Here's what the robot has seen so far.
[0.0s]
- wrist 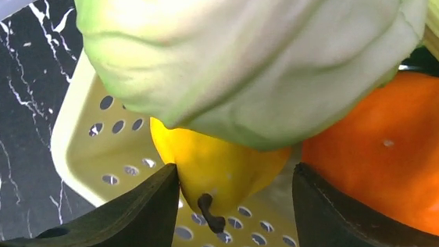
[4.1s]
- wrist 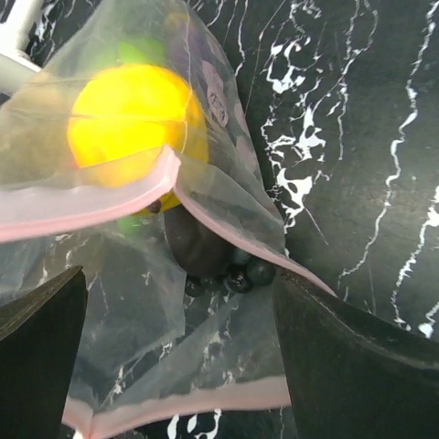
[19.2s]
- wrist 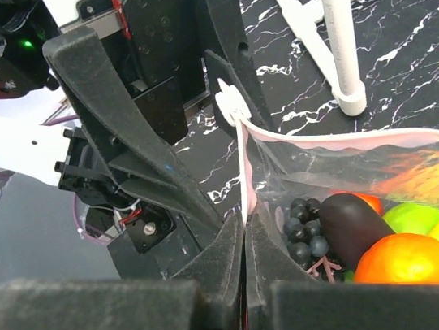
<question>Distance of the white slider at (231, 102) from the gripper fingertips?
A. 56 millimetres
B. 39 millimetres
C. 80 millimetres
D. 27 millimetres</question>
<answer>C</answer>
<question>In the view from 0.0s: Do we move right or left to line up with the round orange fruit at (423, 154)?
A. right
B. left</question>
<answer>A</answer>
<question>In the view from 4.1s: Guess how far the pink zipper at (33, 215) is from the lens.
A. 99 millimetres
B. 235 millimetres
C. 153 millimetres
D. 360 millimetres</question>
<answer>A</answer>
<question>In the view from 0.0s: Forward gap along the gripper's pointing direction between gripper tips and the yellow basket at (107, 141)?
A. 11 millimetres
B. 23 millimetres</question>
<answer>B</answer>
